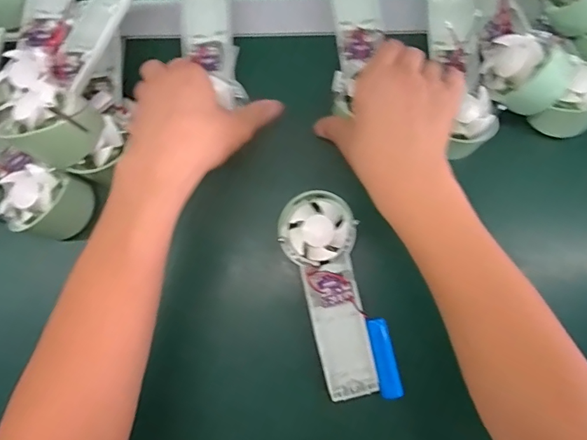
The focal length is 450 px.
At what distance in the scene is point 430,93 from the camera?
32.1cm

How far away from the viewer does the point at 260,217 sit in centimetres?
47.7

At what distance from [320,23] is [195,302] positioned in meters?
0.304

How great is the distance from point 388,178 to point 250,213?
194 mm

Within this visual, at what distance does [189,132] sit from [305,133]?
175 mm

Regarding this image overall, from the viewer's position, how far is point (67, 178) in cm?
39.5

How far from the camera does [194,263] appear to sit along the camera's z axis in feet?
1.544

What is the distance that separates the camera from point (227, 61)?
16.37 inches

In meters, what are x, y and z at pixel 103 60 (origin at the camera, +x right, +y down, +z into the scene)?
(-0.172, -0.145, 0.419)

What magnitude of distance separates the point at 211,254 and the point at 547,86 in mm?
349

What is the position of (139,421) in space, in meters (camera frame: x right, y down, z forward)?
(-0.140, 0.184, 0.421)

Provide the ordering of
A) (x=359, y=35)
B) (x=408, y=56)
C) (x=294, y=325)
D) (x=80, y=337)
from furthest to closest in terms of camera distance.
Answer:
1. (x=294, y=325)
2. (x=359, y=35)
3. (x=408, y=56)
4. (x=80, y=337)

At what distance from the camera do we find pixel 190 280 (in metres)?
0.469

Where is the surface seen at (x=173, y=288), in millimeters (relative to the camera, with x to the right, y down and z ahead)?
(-121, 69, 467)

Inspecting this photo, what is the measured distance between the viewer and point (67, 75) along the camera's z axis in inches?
15.23

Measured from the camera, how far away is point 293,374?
0.445 m

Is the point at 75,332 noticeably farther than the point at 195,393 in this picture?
No

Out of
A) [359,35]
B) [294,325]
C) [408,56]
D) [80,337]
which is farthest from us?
[294,325]

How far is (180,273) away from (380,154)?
252 mm

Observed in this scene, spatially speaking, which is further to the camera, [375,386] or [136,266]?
[375,386]

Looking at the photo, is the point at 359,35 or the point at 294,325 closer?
the point at 359,35

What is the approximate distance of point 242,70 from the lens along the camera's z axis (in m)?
0.450

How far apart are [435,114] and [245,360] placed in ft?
0.959
